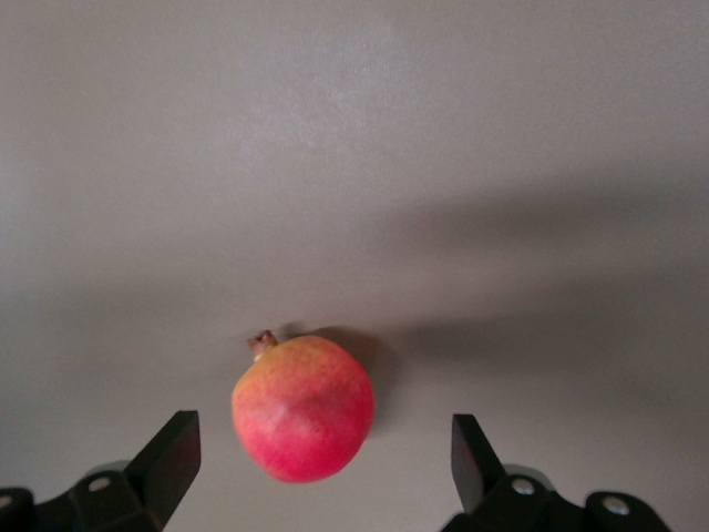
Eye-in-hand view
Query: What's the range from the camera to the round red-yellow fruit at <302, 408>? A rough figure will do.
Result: 8 in
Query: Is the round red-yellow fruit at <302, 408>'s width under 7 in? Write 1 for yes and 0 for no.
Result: 1
